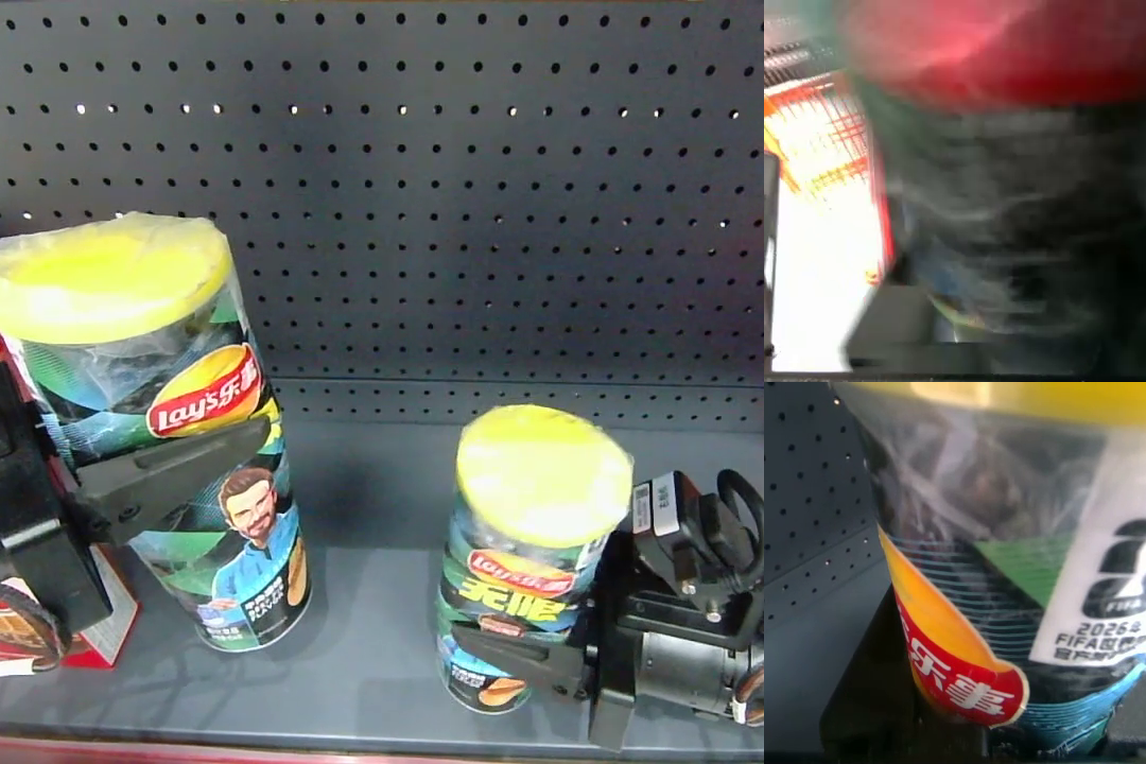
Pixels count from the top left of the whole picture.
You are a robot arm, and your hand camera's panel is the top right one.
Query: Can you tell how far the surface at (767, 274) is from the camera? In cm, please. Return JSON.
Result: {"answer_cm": 40.1}
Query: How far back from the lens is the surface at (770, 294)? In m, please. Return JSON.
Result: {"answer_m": 0.394}
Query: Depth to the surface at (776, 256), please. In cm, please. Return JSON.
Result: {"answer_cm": 42.0}
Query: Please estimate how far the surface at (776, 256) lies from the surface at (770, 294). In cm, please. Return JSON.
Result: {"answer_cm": 4.5}
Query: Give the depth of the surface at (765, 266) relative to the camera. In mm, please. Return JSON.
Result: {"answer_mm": 402}
